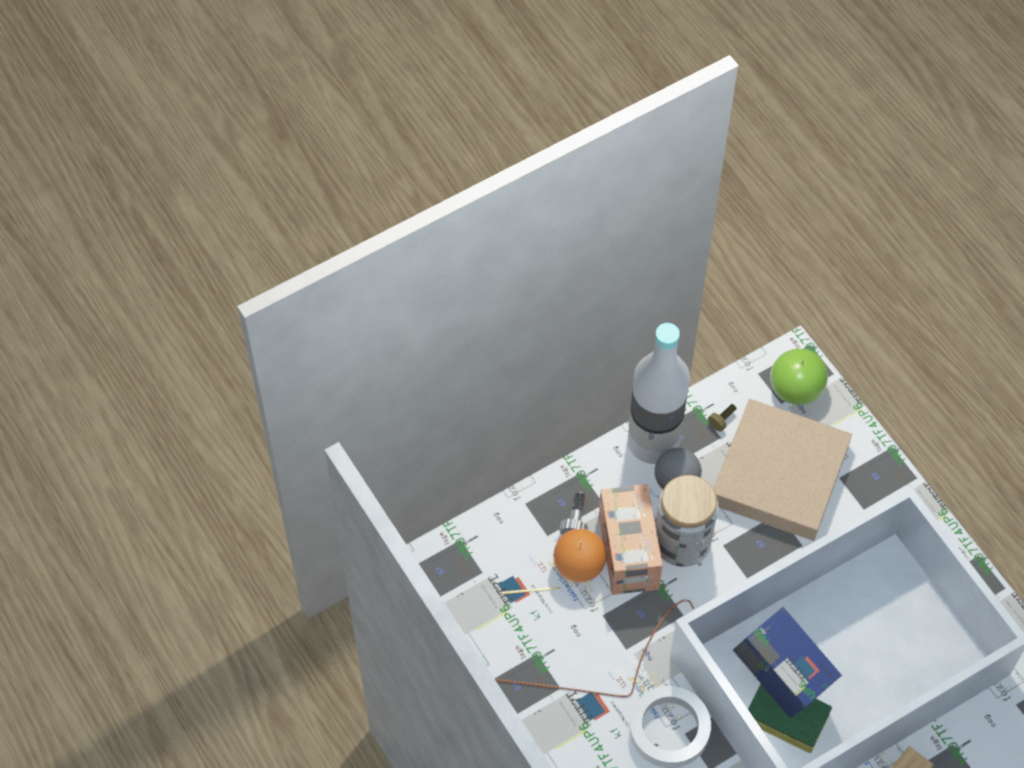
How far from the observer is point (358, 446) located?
3186mm

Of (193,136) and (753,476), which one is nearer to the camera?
(753,476)

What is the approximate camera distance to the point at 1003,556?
11.946 feet

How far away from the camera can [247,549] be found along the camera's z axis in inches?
143.46

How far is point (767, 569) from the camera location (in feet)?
9.200

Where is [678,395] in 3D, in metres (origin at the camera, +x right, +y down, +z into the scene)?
(0.225, 0.016, 2.856)

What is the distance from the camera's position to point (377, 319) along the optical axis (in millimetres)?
2918

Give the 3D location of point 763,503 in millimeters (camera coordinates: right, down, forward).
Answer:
(350, 166, 2944)

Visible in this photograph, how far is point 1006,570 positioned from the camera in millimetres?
3628

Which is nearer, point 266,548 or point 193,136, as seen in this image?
point 266,548

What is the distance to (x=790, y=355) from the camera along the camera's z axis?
3022mm

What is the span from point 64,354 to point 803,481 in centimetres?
151.1

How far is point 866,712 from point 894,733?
0.079 m

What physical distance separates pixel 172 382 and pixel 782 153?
1237 millimetres

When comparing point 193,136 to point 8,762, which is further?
point 193,136

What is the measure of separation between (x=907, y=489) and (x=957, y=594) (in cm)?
15.8

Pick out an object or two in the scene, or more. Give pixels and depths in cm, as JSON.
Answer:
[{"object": "bottle", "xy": [658, 398], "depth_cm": 285.2}, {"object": "sponge", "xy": [786, 727], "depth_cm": 278.9}]

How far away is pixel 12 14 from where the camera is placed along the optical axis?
13.837 feet
